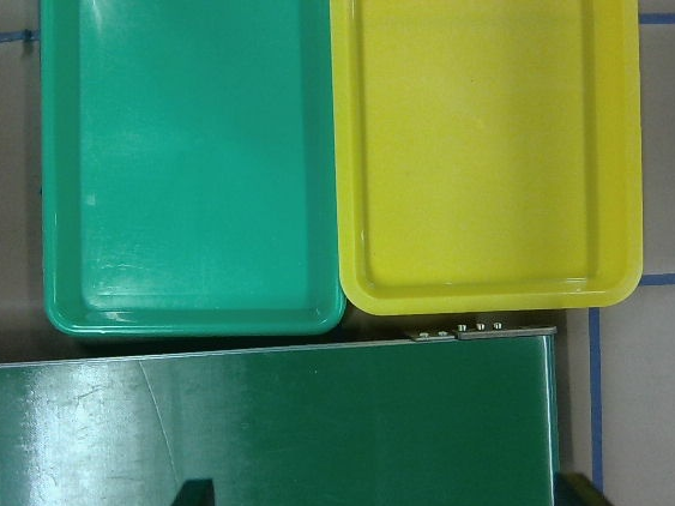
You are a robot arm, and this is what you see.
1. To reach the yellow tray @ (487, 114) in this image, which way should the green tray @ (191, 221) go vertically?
up
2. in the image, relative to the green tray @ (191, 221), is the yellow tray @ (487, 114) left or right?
right
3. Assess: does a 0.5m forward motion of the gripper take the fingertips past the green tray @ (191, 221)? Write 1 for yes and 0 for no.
1
